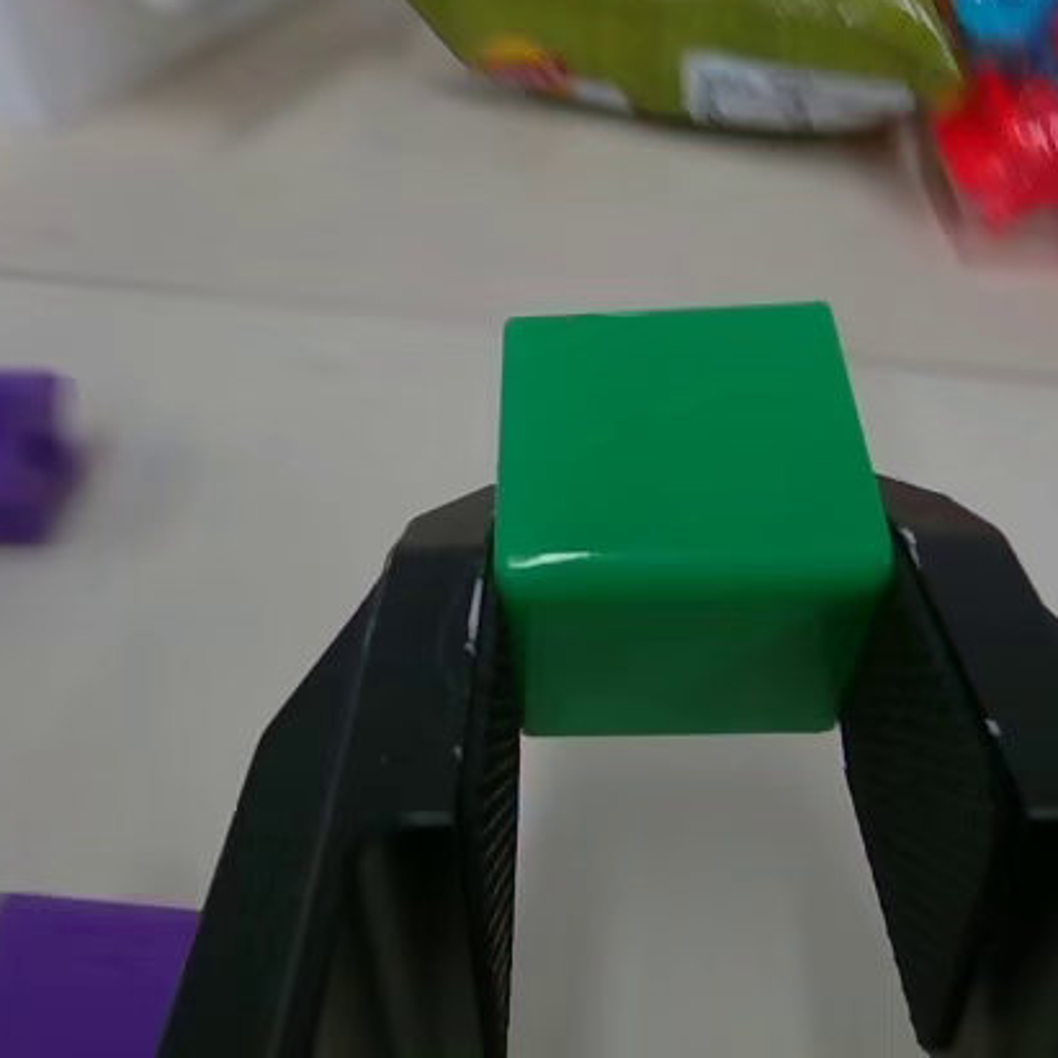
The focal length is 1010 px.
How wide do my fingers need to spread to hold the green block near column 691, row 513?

Approximately 2.9 centimeters.

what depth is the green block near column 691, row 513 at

Approximately 7.5 centimeters.

